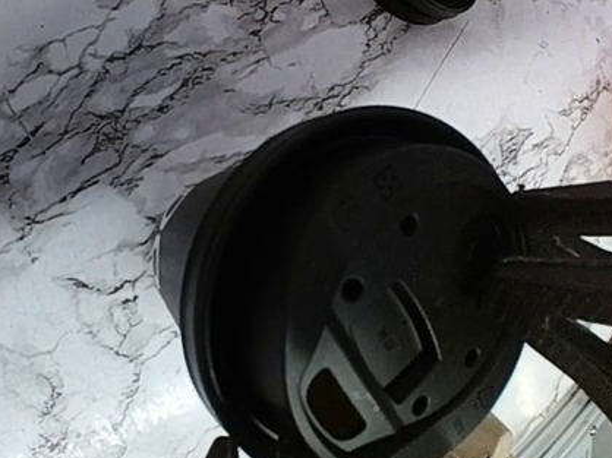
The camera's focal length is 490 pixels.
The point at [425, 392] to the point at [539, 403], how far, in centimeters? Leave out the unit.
29.5
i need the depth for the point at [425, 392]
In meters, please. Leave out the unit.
0.103
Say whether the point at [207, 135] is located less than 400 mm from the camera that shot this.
yes
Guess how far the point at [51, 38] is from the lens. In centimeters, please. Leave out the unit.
16.1
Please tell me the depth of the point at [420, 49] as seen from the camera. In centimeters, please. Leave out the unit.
25.1
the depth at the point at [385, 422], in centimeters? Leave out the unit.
9.8
